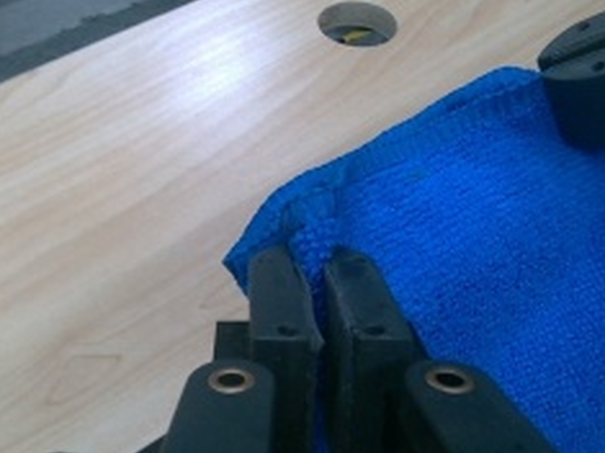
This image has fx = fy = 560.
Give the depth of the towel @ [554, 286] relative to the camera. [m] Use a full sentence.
The towel @ [554, 286] is at a depth of 0.128 m.
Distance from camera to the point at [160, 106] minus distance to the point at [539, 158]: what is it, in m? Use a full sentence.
The range offset of the point at [160, 106] beyond the point at [539, 158] is 0.169 m.
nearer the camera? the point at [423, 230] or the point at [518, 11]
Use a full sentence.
Looking at the point at [423, 230] and the point at [518, 11], the camera sits closer to the point at [423, 230].
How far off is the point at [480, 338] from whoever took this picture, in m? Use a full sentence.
Measured from the camera, the point at [480, 338] is 0.119 m away.
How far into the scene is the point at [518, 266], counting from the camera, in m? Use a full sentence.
Looking through the camera, the point at [518, 266] is about 0.122 m away.
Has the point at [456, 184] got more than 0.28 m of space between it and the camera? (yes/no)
no
